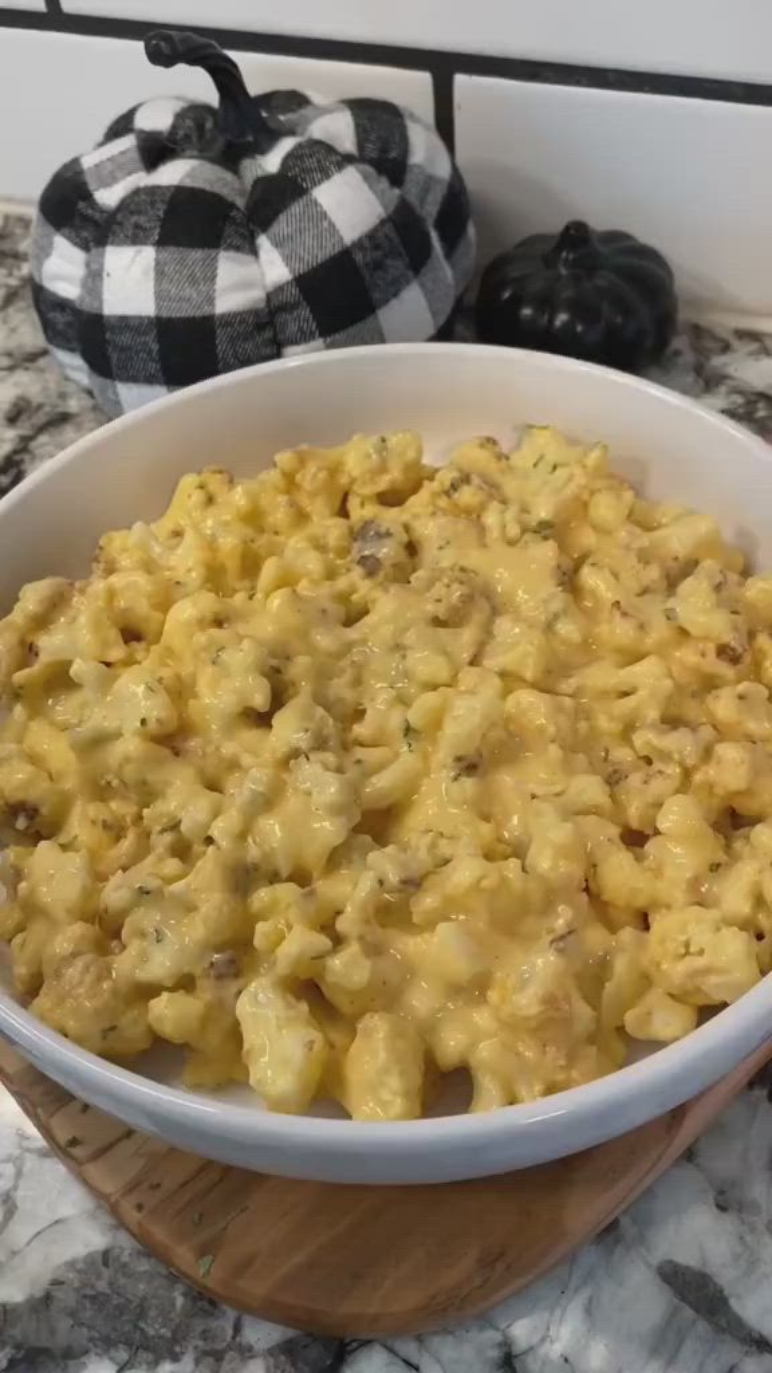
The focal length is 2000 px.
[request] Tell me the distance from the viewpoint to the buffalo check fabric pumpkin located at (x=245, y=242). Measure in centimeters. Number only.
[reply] 74.7
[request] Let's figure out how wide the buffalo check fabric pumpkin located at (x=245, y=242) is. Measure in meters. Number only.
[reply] 0.165
